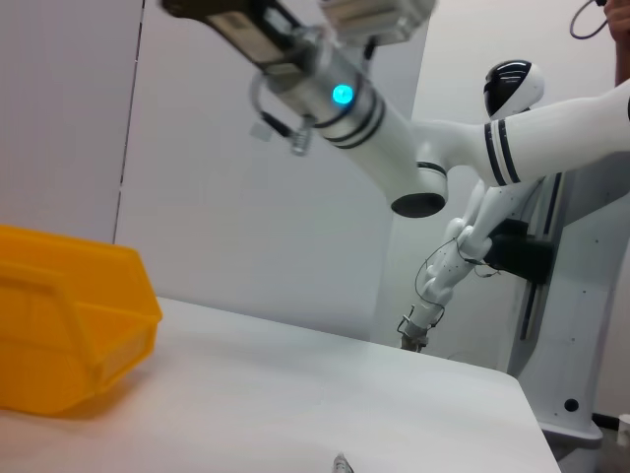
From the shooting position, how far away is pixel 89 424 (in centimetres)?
47.9

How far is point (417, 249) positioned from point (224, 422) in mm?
2148

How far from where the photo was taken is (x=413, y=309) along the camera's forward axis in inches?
81.42

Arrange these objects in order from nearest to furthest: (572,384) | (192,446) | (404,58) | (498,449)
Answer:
(192,446)
(498,449)
(404,58)
(572,384)

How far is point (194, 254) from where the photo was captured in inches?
34.97

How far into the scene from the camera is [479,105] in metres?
2.487

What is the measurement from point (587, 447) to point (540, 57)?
1492 millimetres

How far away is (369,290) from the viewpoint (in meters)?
0.855

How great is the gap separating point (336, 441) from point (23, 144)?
0.616m

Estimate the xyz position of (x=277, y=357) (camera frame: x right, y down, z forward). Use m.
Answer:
(-0.037, 0.140, 0.709)

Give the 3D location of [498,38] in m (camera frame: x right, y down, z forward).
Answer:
(0.773, -0.813, 2.457)

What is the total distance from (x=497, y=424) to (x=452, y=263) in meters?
1.377

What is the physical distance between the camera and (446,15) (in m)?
2.482

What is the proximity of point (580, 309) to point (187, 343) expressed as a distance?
5.359 feet

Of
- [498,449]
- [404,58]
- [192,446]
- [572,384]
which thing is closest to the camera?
[192,446]

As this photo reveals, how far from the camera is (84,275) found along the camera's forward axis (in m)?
0.582

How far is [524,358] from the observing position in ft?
6.837

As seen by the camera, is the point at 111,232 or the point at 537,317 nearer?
the point at 111,232

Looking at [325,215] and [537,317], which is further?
[537,317]

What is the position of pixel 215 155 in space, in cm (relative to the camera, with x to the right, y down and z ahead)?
(-13.4, -12.1, 86.6)

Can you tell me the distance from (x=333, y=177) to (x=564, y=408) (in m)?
1.569

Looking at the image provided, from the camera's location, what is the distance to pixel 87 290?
0.584m

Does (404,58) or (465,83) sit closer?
(404,58)
